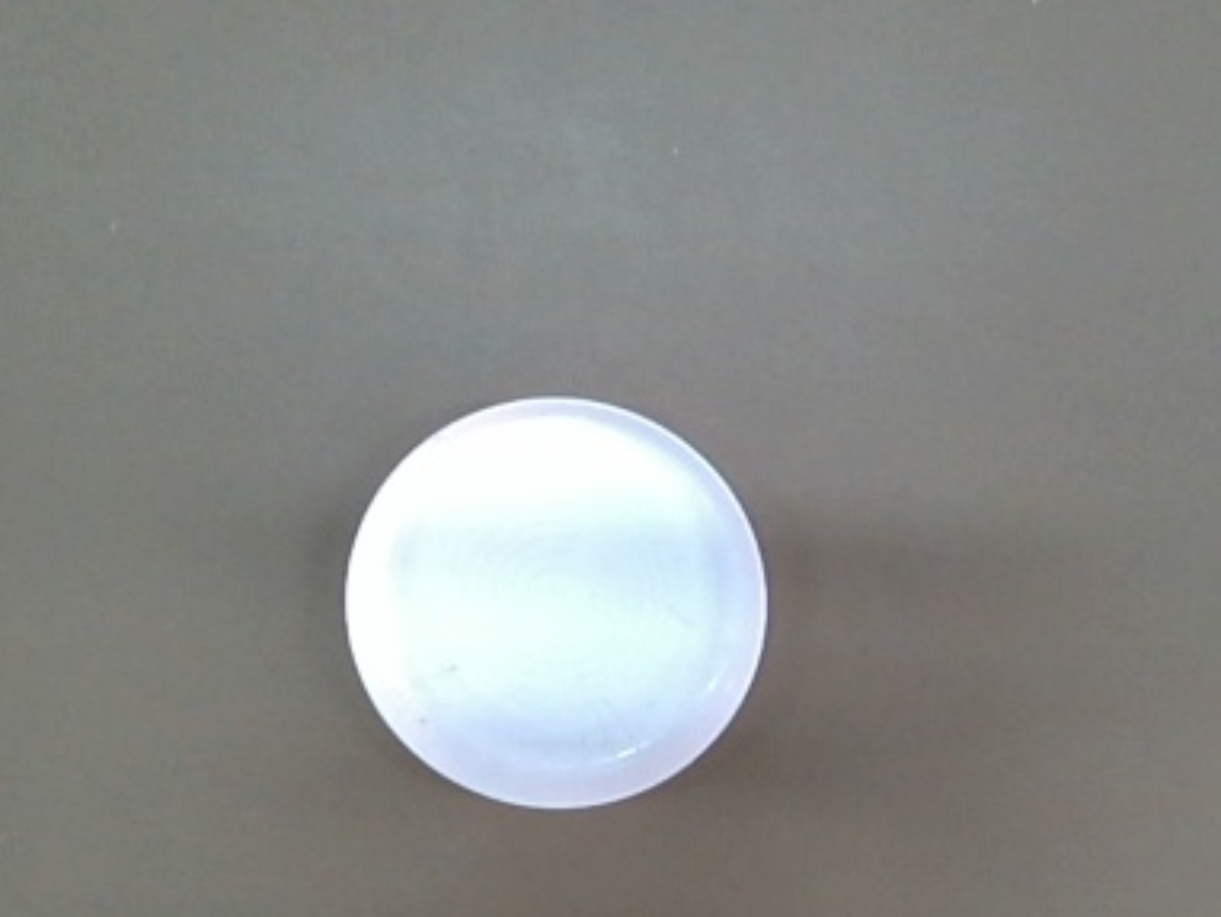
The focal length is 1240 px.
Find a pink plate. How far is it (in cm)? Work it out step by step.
Pixel: (554, 605)
Edges: (346, 605), (765, 605)
Span in pixels = 765 - 346 = 419 px
Real span ≈ 18.4 cm
Distance from the camera = focal length × real span / span in pixels = 1240 × 18.4 / 419 = 54.5 cm
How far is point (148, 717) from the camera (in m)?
0.57
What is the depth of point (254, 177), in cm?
51.9
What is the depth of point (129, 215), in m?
0.52
